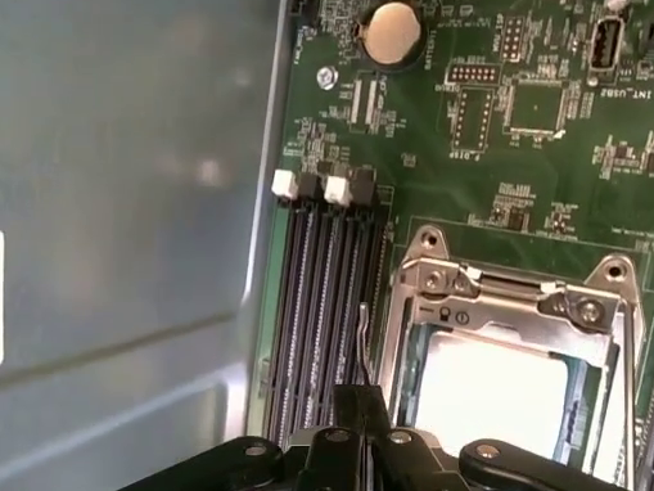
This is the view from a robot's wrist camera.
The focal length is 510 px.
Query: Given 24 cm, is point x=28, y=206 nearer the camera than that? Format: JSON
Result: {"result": true}
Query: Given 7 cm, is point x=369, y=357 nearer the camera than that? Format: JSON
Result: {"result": false}
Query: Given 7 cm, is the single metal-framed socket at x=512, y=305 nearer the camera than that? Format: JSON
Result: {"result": false}
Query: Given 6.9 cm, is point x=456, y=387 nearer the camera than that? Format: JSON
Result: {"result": false}
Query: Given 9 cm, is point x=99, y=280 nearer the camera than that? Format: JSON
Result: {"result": false}
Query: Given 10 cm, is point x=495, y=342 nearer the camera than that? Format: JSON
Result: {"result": false}
